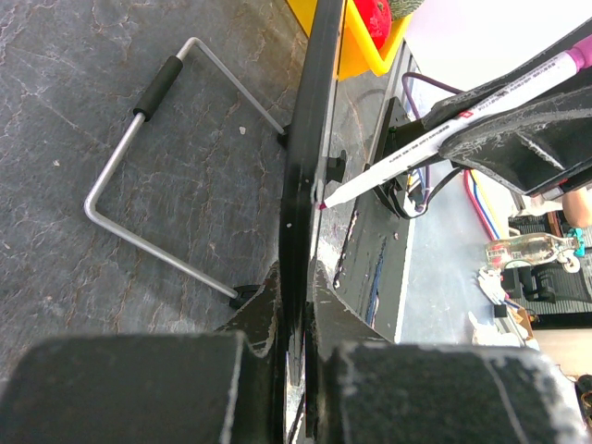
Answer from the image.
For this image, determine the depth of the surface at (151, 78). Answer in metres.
0.225 metres
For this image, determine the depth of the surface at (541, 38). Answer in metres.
0.619 metres
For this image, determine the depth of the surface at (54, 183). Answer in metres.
0.170 metres
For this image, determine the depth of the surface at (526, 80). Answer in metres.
0.156 metres
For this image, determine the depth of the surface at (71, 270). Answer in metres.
0.169 metres
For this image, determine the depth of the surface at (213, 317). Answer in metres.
0.224 metres
